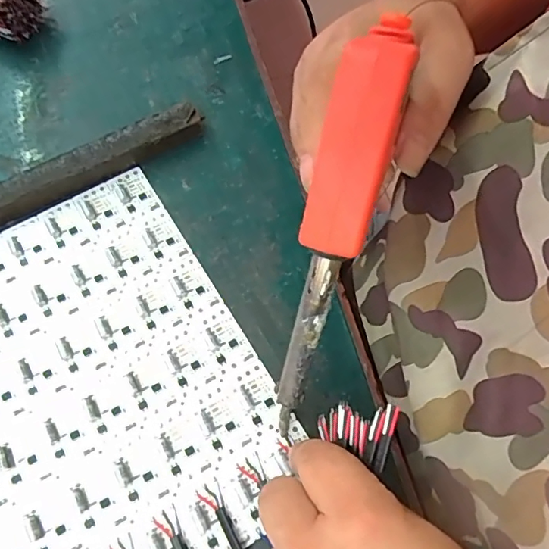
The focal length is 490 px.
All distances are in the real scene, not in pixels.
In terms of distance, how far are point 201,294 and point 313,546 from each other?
0.161 m

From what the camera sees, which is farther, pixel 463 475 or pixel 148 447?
pixel 148 447

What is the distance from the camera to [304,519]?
0.636 feet

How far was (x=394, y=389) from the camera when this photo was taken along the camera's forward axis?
0.290 m

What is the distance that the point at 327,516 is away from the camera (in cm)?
18.6

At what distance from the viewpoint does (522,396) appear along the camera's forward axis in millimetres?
213

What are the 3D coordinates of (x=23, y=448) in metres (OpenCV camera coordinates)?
(-0.141, 0.097, 0.257)

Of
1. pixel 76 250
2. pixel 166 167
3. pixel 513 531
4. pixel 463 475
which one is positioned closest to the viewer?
pixel 513 531

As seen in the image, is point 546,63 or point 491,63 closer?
point 546,63

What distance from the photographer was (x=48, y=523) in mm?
242

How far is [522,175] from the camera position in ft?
0.778

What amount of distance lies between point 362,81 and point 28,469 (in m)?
0.254

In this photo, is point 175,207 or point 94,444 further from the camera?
point 175,207

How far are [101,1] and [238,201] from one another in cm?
23.2

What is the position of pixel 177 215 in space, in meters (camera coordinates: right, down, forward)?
(-0.066, -0.039, 0.322)

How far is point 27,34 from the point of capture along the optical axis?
38.5 cm

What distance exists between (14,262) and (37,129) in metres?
0.111

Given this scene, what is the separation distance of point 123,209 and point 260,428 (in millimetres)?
168

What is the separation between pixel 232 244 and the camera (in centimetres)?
31.5

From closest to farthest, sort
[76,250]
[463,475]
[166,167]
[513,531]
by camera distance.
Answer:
[513,531] → [463,475] → [76,250] → [166,167]

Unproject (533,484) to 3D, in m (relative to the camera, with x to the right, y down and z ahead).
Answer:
(0.097, 0.080, 0.192)

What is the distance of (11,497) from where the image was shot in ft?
0.809

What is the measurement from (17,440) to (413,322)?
0.228 meters
